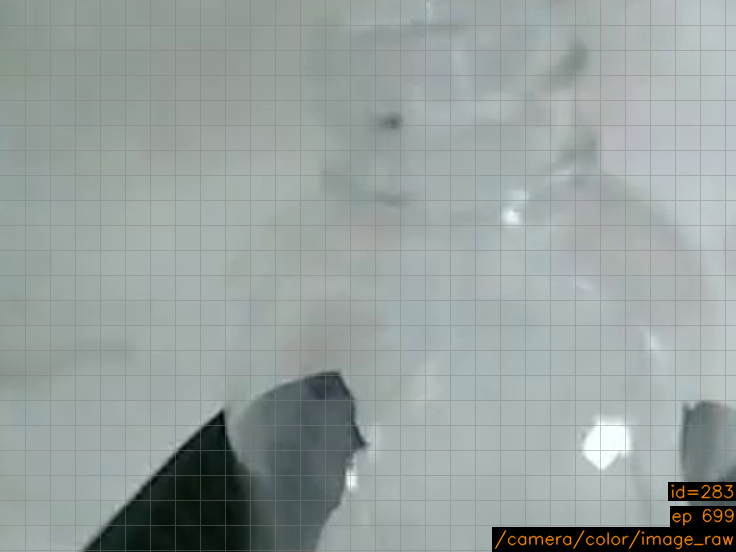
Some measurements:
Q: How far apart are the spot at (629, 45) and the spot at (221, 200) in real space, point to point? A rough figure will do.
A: Around 60 millimeters
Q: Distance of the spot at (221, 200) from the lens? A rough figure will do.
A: Around 165 millimeters
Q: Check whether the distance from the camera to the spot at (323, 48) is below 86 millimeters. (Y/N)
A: N
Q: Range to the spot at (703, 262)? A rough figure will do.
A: Around 166 millimeters
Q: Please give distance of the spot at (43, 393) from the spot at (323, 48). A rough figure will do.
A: Around 61 millimeters
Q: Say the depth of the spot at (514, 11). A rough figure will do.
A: Around 162 millimeters
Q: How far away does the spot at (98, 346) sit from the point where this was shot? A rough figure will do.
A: Around 168 millimeters
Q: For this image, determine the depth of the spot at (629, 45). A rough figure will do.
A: Around 163 millimeters
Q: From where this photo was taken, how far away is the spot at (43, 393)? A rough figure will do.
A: Around 170 millimeters
